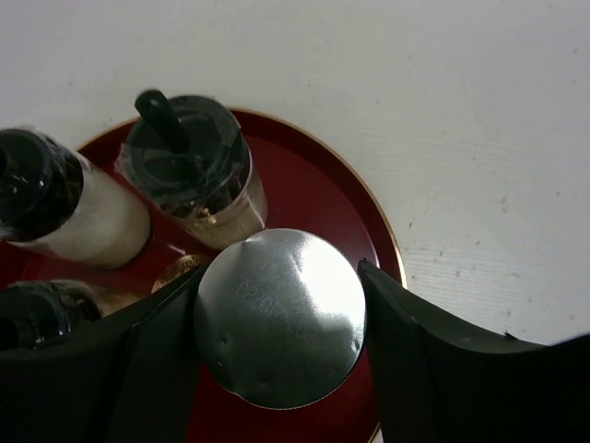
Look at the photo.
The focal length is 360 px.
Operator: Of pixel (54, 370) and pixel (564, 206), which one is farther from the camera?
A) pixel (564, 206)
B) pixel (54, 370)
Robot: A) pixel (564, 206)
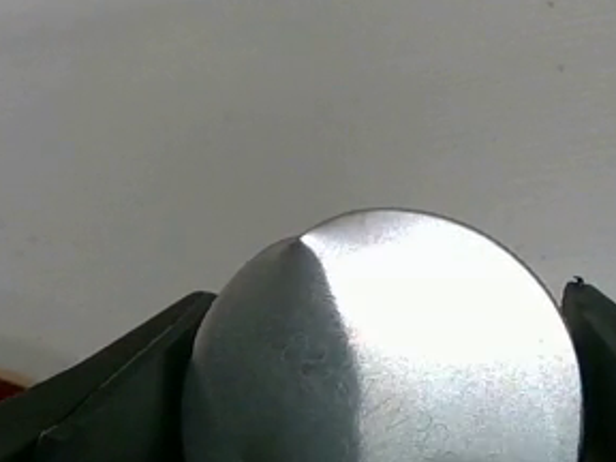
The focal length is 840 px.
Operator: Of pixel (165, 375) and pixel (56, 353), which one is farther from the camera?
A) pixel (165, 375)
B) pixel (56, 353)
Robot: B) pixel (56, 353)
